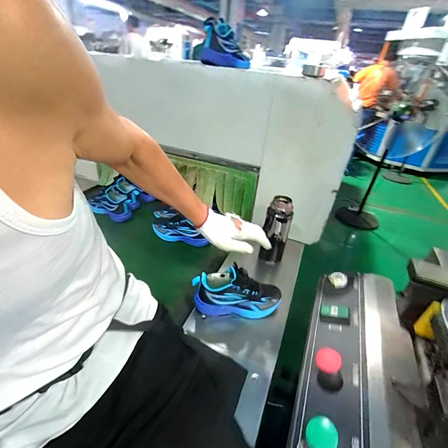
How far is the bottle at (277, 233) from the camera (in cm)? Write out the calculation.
Endpoints: (284, 195), (267, 262)
True size: about 22.9 cm
Size in the image = sqrt((284 - 267)^2 + (262 - 195)^2) = 69 px
Focal length: about 250 px
Distance = focal length * true size / size in the image = 250 * 22.9 / 69 = 83.0 cm
